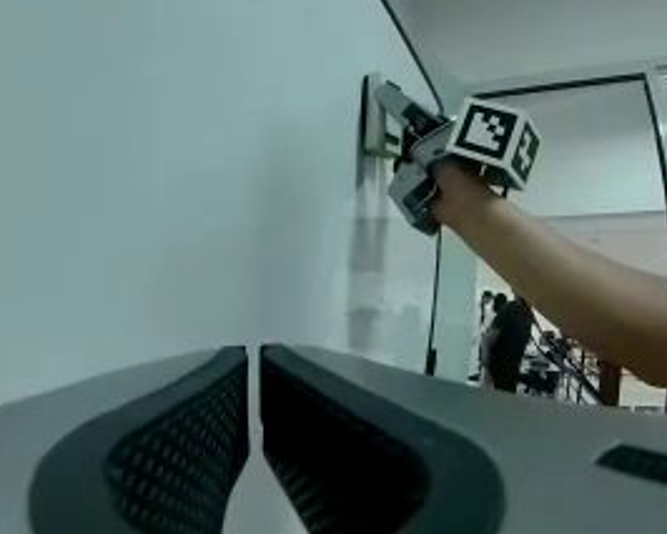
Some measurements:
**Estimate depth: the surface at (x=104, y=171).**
about 18 centimetres

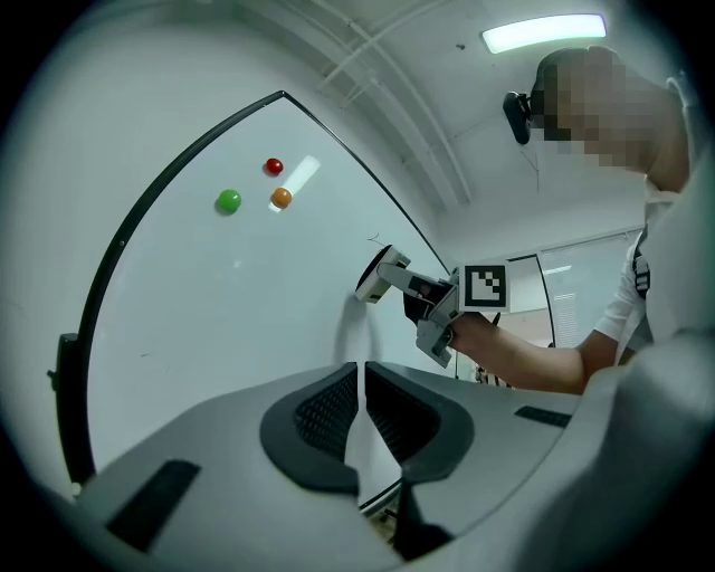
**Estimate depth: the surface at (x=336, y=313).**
about 28 centimetres

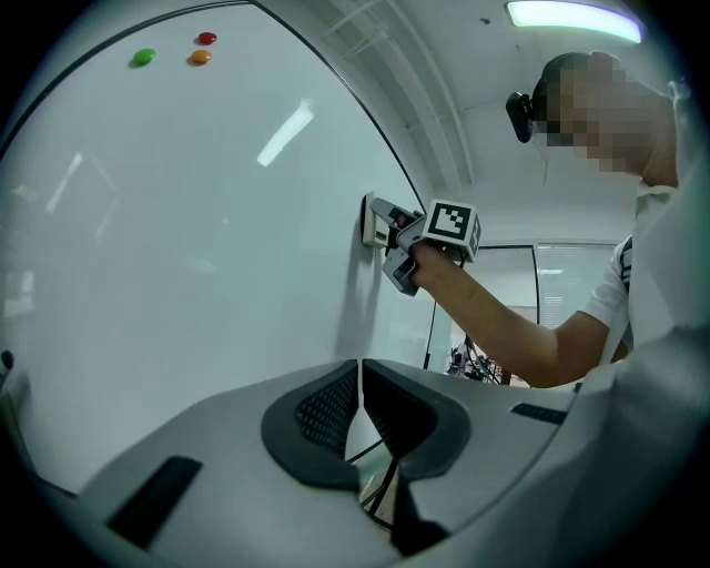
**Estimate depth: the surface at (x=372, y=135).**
about 36 centimetres

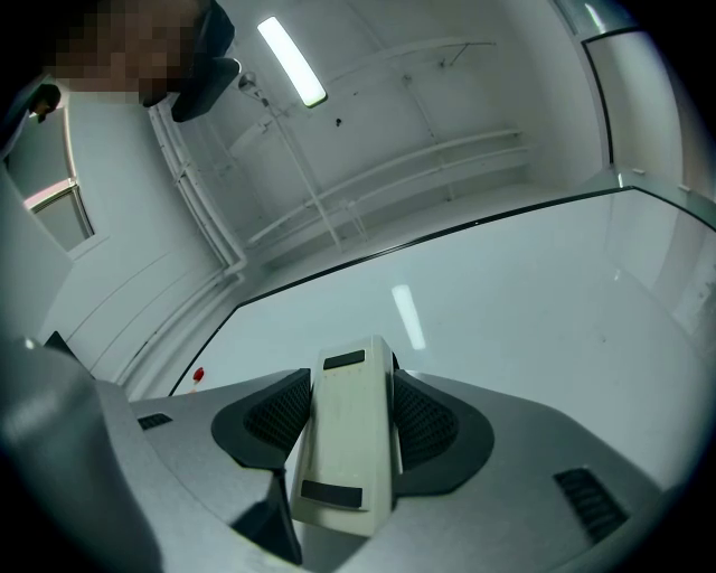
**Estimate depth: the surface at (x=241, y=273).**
about 185 centimetres

